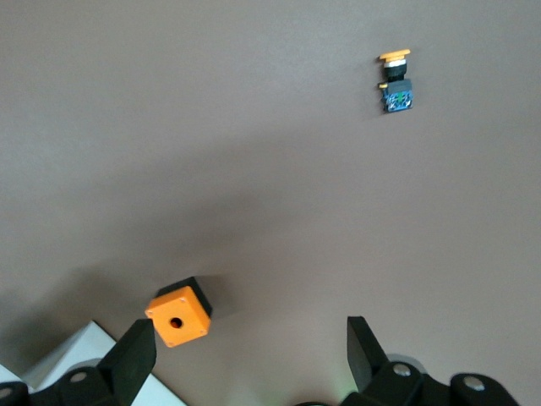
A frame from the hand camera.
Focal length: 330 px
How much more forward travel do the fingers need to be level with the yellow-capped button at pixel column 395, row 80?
About 29.8 centimeters
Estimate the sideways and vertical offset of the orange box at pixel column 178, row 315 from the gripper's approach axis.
Left by 13.4 centimeters / down by 15.5 centimeters
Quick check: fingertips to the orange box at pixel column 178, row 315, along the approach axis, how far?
About 33.7 centimeters
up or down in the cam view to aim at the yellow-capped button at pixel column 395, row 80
Up
